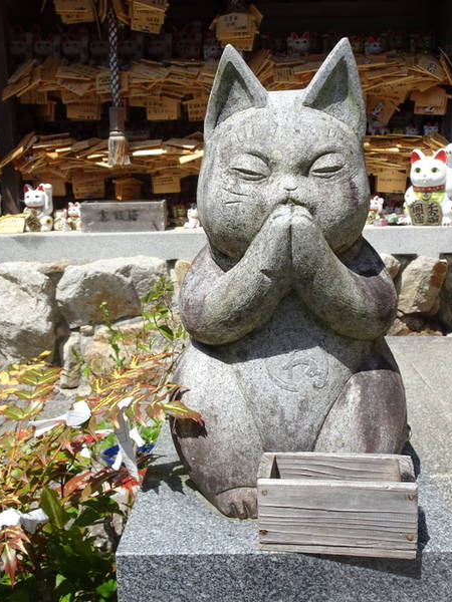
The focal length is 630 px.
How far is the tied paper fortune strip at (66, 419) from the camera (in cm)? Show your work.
Edges: (34, 434), (91, 409)
Physical size ≈ 18.4 cm
Size in pixels = √((91 - 34)² + (434 - 409)²) = 62 px
Distance = focal length × physical size / size in pixels = 630 × 18.4 / 62 = 187.0 cm
